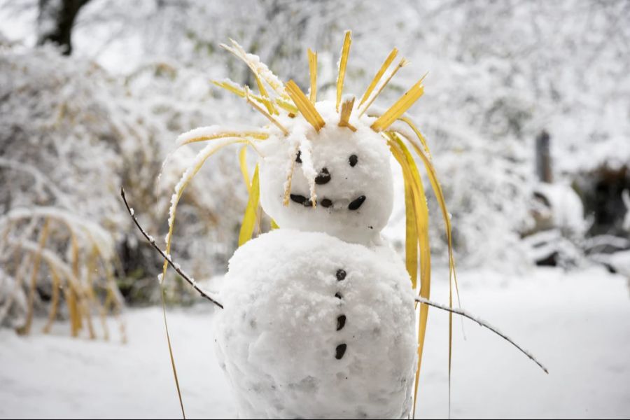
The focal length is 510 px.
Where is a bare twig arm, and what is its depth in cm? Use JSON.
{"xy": [481, 324], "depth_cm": 101.2}
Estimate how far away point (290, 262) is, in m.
0.940
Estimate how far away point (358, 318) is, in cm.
91.7
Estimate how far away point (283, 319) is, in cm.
90.3
